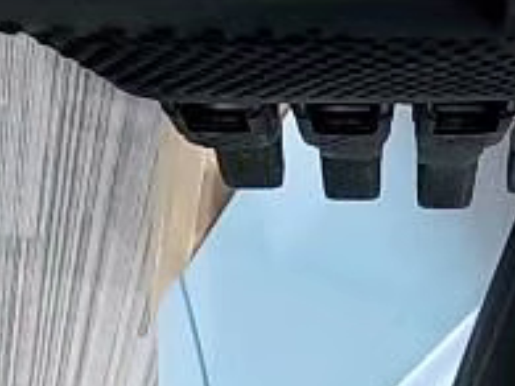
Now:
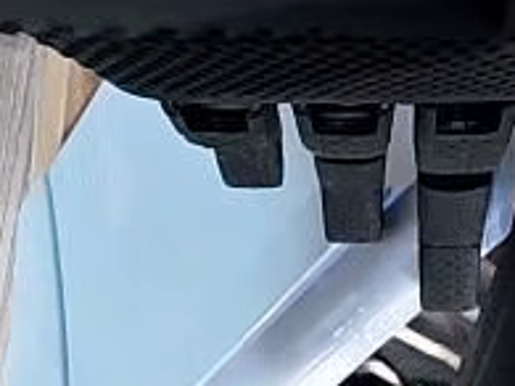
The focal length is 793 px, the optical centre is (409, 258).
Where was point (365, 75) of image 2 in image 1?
on the gripper
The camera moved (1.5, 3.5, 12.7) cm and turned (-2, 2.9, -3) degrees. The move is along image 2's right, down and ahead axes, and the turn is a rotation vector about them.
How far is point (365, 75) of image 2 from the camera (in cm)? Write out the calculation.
Match in image 1: it moves with the camera, so can't triangulate
Depth by eye ≈ 8.1 cm
